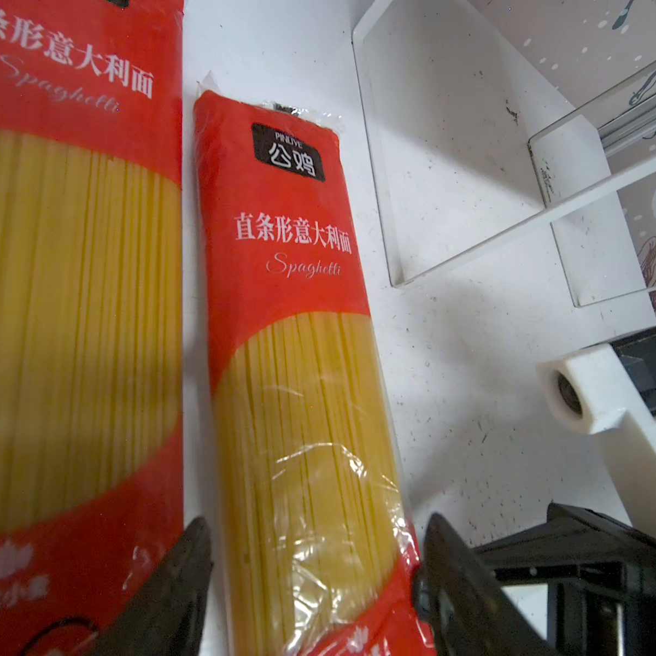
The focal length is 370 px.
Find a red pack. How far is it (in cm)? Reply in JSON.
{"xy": [320, 543], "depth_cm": 13.9}
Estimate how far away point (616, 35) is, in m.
0.559
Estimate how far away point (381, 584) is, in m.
0.147
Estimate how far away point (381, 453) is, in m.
0.167
